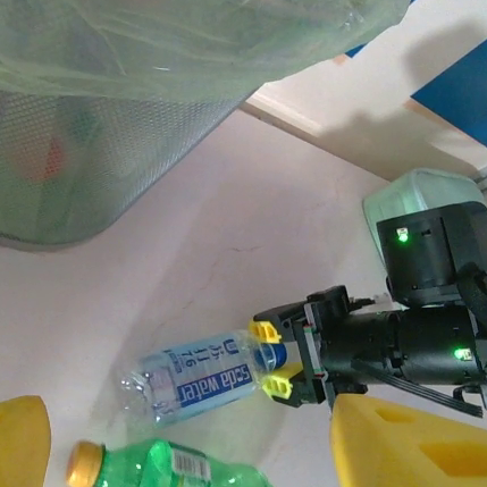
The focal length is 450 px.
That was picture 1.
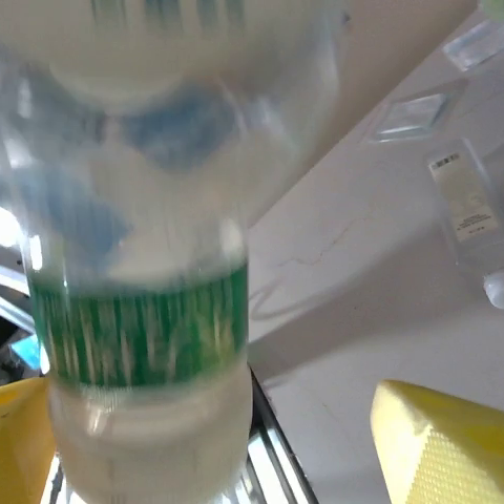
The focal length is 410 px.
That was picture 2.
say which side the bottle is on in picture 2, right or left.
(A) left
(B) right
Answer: B
